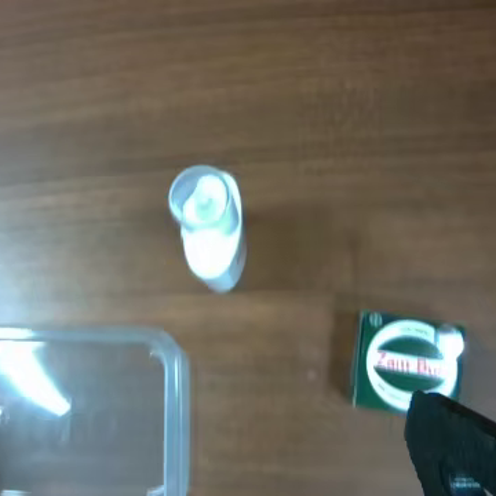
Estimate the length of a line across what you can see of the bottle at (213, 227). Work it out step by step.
True size ≈ 3.2 cm
Edges: (182, 237), (241, 219)
Size in the image = √((241 − 182)² + (237 − 219)²) = 62 px
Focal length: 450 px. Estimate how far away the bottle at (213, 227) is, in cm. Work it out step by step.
Distance from the camera = focal length × true size ÷ size in the image = 450 × 3.2 ÷ 62 = 23.2 cm
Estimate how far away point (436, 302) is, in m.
0.314
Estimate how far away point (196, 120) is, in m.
0.369
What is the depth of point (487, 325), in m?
0.307
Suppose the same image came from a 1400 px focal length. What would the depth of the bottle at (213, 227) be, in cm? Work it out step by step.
Distance from the camera = focal length × true size ÷ size in the image = 1400 × 3.2 ÷ 62 = 72.3 cm
